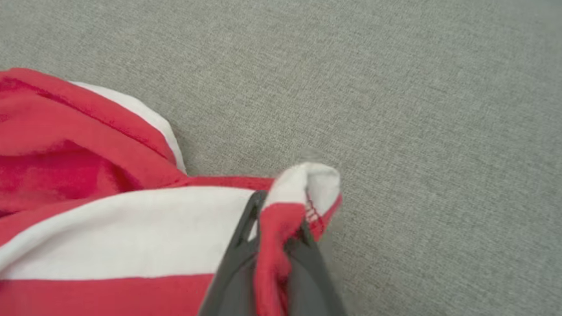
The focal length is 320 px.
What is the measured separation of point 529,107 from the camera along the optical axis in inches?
7.20

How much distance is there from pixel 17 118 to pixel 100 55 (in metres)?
0.084

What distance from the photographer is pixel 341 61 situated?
0.202 metres

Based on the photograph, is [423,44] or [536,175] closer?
[536,175]

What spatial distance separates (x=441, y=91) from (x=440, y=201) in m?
0.066

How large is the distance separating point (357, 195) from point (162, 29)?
176 millimetres

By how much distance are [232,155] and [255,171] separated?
1.7 cm

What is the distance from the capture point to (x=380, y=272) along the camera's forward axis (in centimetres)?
15.4

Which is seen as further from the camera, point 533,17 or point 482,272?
point 533,17

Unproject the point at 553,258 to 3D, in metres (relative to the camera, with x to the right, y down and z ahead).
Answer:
(0.127, 0.047, 0.151)

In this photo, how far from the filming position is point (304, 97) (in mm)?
194

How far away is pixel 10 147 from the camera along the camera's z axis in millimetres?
151

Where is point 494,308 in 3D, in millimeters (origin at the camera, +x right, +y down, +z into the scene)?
(96, 68, 145)

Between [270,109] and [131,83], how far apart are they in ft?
0.321

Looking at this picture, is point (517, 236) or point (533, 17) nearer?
point (517, 236)

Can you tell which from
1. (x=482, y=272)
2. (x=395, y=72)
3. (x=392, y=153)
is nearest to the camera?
(x=482, y=272)

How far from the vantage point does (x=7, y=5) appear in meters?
0.258

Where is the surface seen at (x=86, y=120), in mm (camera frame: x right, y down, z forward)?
(-95, -18, 152)

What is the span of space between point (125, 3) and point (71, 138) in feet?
0.476

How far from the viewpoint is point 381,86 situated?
19.3cm

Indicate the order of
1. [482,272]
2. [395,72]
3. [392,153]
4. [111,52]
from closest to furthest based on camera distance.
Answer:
[482,272] → [392,153] → [395,72] → [111,52]

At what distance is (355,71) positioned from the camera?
19.9cm

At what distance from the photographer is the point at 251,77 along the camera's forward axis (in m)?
0.203
